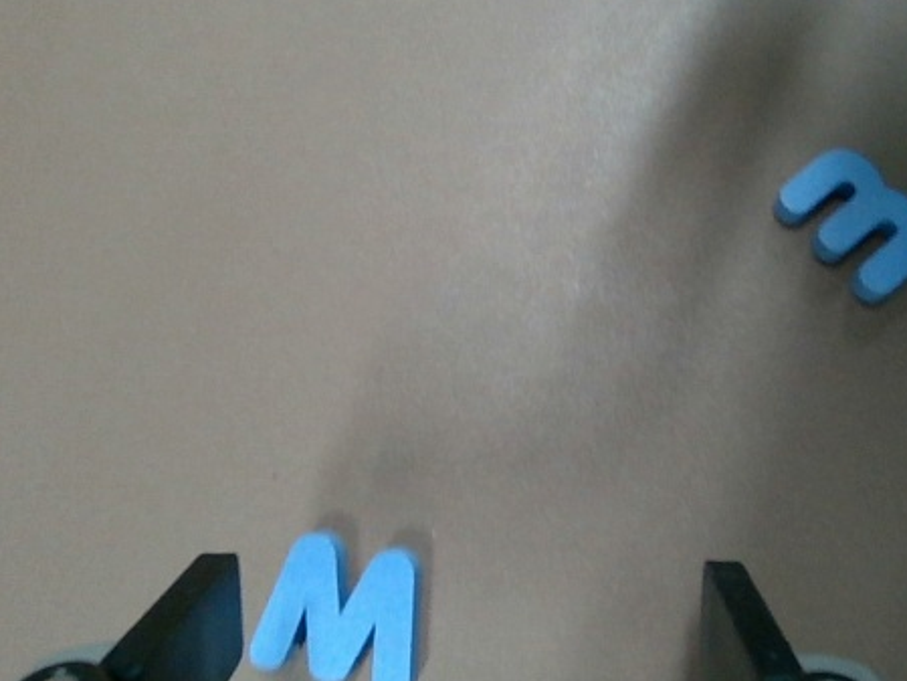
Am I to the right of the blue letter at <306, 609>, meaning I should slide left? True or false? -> True
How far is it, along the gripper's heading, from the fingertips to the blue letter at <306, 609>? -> About 1.6 cm
